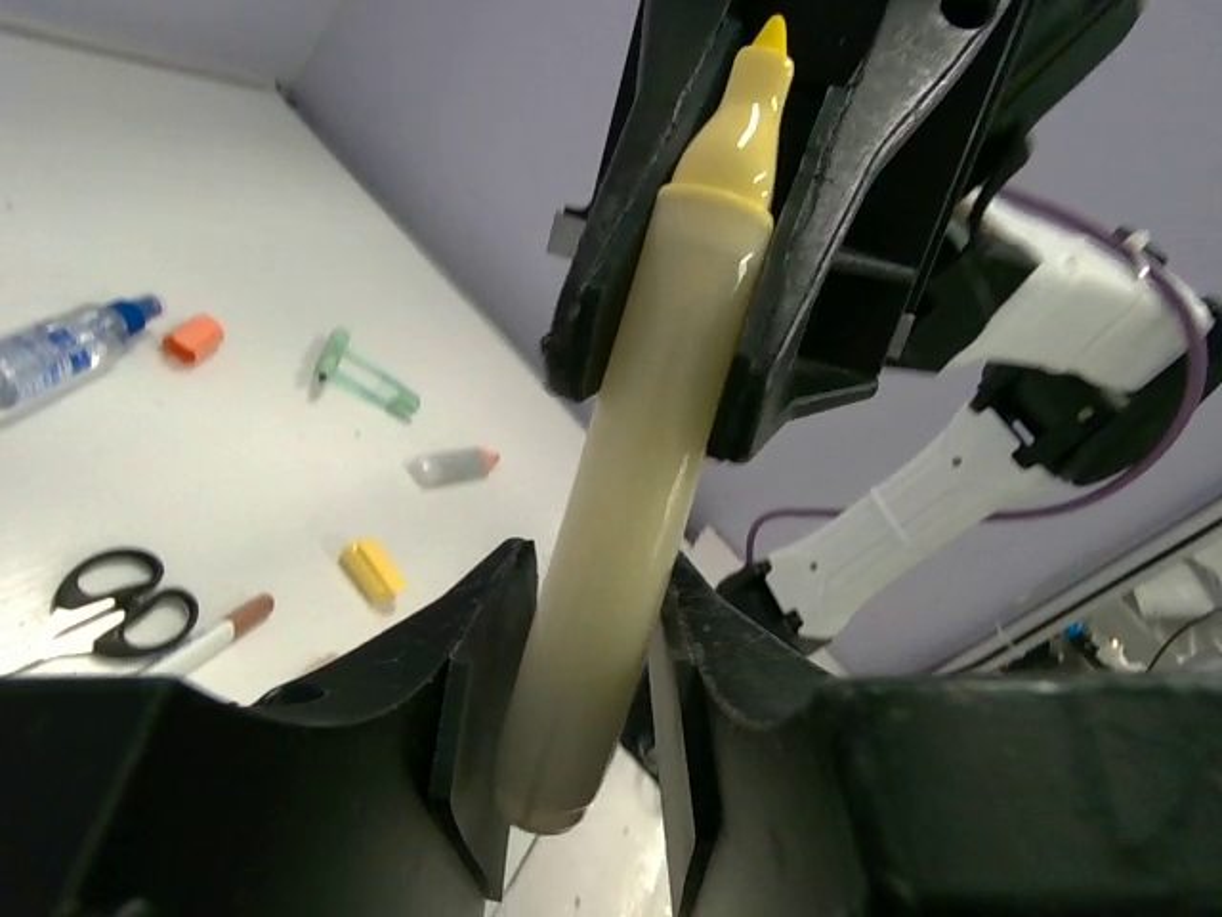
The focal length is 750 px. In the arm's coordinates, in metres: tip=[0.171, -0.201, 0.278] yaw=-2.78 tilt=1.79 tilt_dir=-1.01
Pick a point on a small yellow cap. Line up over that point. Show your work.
Small yellow cap: pixel (770, 39)
Spot straight below the gripper: (587, 550)
Error right in the picture ≈ -0.041 m, after correcting for the viewing angle (in raw pixels, the point is right of the landing spot)
Error up in the picture ≈ -0.008 m, after correcting for the viewing angle (in raw pixels, the point is above the landing spot)
Picture right, in the arm's axes = (cos(yaw), sin(yaw)) = (cos(-2.78), sin(-2.78)) = (-0.935, -0.354)
Picture up, in the arm's axes = (-sin(yaw), cos(yaw)) = (0.354, -0.935)
Move = error right · picture right + error up · picture up = -0.041 · (-0.935, -0.354) + (-0.008) · (0.354, -0.935) = (0.036, 0.022) m
New position = tip + move = (0.171, -0.201) + (0.036, 0.022) = (0.207, -0.179) m
Distance to move = √(0.036² + 0.022²) = 0.042 m
Already lined up (within 0.02 m)? 0.042 ≥ 0.02, so no
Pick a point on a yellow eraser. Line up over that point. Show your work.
Yellow eraser: pixel (367, 562)
Spot straight below the gripper: (587, 550)
Error right in the picture ≈ 0.029 m, after correcting for the viewing angle (in raw pixels, the point is left of the landing spot)
Error up in the picture ≈ 0.243 m
Picture right, in the arm's axes = (cos(yaw), sin(yaw)) = (cos(-2.78), sin(-2.78)) = (-0.935, -0.354)
Picture up, in the arm's axes = (-sin(yaw), cos(yaw)) = (0.354, -0.935)
Move = error right · picture right + error up · picture up = 0.029 · (-0.935, -0.354) + 0.243 · (0.354, -0.935) = (0.059, -0.237) m
New position = tip + move = (0.171, -0.201) + (0.059, -0.237) = (0.230, -0.438) m
Distance to move = √(0.059² + (-0.237)²) = 0.244 m
Already lined up (within 0.02 m)? 0.244 ≥ 0.02, so no
